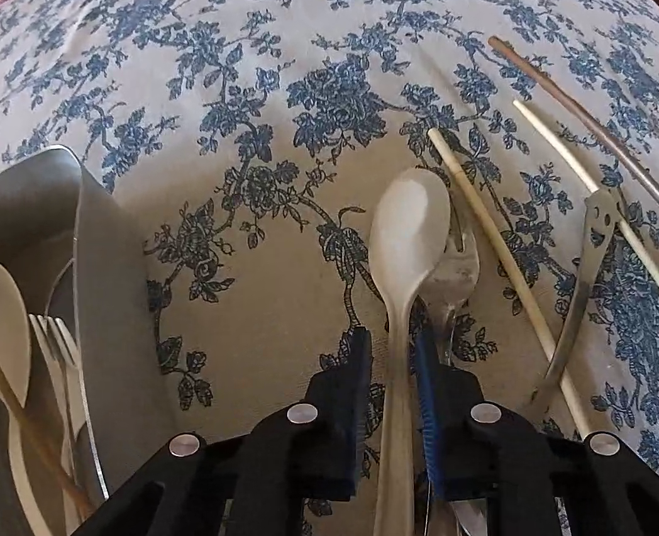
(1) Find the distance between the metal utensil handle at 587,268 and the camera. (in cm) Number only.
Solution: 14.0
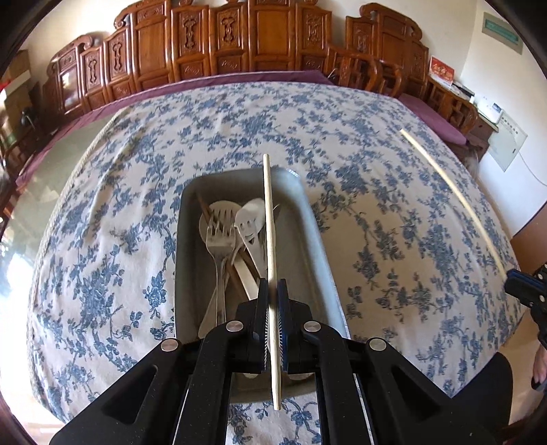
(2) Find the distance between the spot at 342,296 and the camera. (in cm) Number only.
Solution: 20.2
